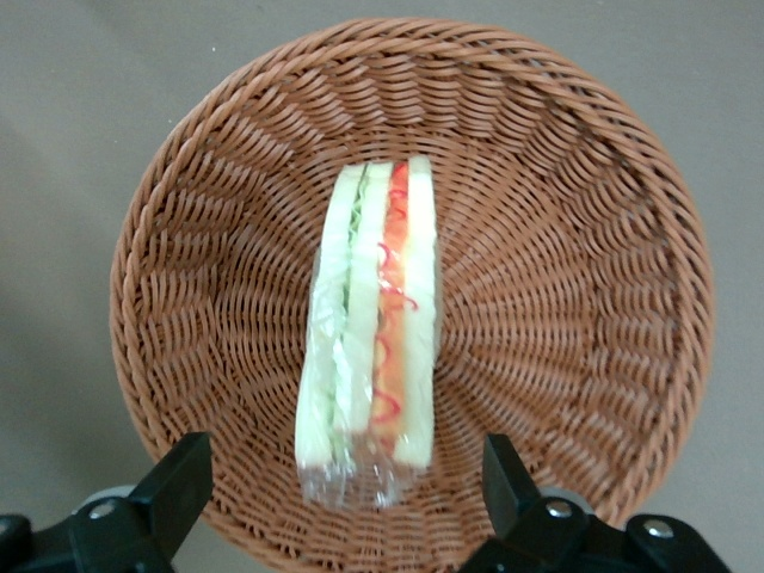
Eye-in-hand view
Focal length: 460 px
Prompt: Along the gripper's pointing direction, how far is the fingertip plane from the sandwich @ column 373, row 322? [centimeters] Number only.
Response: 2.1

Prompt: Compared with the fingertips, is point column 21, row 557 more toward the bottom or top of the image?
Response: bottom

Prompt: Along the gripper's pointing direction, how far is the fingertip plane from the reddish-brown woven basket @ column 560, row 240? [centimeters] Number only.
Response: 10.2

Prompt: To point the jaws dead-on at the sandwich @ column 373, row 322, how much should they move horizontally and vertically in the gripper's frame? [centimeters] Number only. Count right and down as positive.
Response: [0.8, -3.8]

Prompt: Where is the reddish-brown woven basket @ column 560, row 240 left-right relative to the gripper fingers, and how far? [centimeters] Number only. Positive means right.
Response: 10.9

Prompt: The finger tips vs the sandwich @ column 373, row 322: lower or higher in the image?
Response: lower

